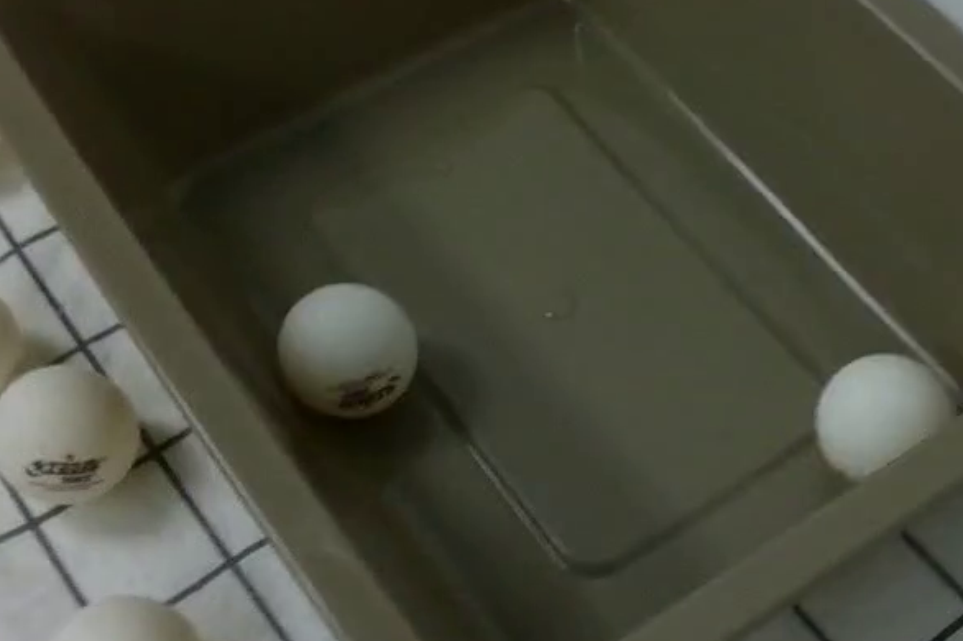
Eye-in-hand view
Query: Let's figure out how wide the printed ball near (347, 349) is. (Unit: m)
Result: Just about 0.040 metres.
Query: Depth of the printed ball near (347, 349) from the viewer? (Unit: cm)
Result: 43.0 centimetres.
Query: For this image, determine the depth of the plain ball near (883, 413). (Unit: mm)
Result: Around 410 millimetres.
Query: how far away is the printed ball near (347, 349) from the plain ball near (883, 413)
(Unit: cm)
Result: Straight line: 15.4 centimetres.
